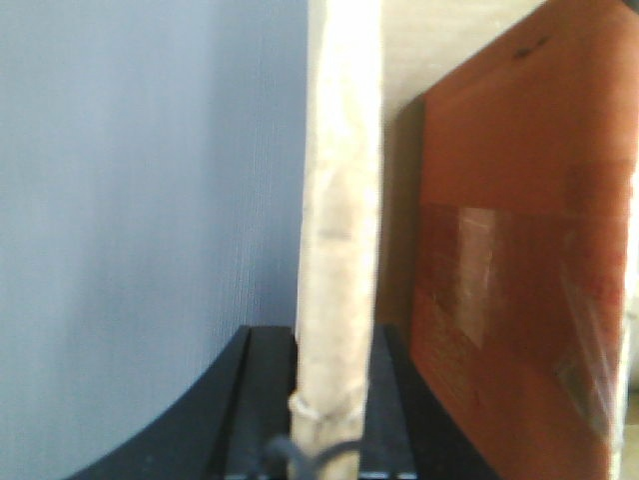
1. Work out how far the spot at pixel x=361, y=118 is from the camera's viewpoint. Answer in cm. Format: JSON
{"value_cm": 7.8}
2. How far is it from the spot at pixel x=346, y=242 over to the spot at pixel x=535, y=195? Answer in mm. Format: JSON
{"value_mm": 73}
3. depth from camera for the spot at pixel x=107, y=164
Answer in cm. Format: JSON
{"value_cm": 35.6}
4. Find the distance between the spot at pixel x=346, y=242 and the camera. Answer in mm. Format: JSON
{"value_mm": 78}
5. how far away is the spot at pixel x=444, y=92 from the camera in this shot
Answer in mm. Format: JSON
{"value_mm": 192}
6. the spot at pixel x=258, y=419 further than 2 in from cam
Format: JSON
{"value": true}
